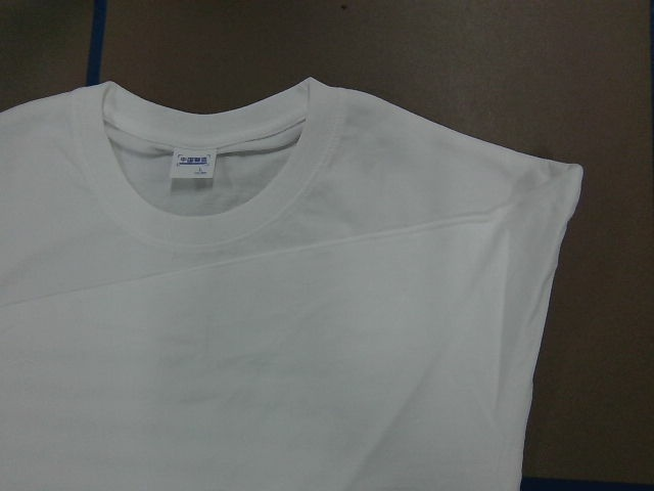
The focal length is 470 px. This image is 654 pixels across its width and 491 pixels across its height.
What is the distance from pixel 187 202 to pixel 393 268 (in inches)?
6.00

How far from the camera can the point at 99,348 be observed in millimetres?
327

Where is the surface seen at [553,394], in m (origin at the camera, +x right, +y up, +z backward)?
(0.144, -0.096, -0.302)

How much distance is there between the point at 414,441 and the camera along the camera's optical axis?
299 mm

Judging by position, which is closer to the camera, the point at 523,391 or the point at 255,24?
the point at 523,391

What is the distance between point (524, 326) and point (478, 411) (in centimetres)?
6.0

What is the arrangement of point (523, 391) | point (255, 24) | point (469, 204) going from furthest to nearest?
point (255, 24), point (469, 204), point (523, 391)

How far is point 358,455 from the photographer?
30.1 centimetres

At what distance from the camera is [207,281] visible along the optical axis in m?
0.327

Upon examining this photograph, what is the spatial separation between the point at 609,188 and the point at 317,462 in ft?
0.861

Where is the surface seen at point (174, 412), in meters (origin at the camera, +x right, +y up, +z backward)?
(-0.103, -0.113, -0.317)

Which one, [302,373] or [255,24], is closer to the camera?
[302,373]

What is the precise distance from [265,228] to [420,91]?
145 mm

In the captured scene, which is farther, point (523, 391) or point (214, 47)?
point (214, 47)

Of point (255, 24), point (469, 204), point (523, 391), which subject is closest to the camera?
point (523, 391)

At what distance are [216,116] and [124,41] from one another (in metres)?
0.095

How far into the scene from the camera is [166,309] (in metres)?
0.327

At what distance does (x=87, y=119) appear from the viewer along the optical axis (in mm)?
347

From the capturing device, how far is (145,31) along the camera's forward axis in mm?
354

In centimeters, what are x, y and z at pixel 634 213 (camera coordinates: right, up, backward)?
(20.1, 2.0, -30.9)

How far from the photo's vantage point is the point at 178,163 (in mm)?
332

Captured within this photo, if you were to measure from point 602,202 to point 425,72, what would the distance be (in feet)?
0.484

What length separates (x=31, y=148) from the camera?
1.149ft
